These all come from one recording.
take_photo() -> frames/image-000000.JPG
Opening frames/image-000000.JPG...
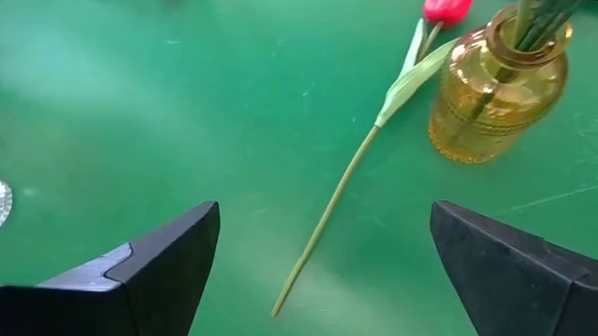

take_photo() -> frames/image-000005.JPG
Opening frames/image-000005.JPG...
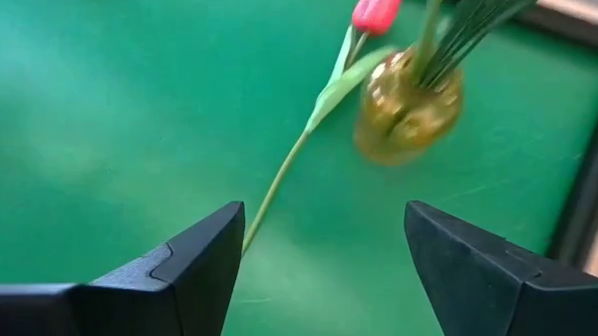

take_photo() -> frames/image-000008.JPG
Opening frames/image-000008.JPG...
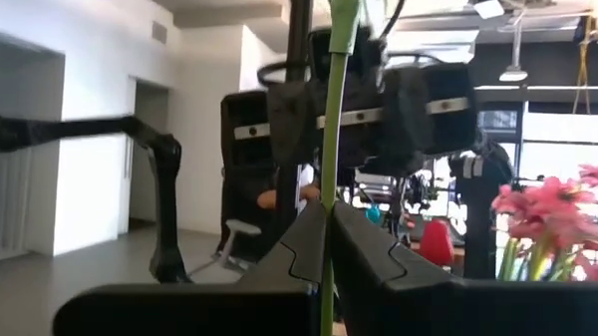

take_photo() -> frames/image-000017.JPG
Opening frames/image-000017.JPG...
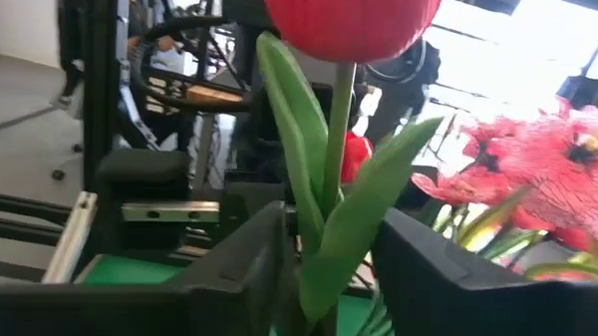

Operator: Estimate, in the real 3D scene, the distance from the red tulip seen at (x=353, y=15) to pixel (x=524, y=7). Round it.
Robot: Roughly 499 centimeters.
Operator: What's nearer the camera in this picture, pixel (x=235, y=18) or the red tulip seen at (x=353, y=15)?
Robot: The red tulip seen at (x=353, y=15).
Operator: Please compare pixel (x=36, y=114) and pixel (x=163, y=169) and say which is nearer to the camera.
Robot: Pixel (x=163, y=169).
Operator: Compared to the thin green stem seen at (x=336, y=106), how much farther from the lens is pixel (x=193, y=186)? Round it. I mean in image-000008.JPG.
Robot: Roughly 424 centimeters.
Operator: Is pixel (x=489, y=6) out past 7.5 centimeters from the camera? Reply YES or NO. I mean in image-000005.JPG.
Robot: YES.
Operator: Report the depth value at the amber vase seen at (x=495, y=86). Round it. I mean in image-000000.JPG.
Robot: Roughly 17 centimeters.
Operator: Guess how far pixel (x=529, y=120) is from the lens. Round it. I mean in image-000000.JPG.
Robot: Roughly 17 centimeters.
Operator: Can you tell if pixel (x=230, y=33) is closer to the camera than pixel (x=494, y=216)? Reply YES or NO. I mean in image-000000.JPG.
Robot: NO.
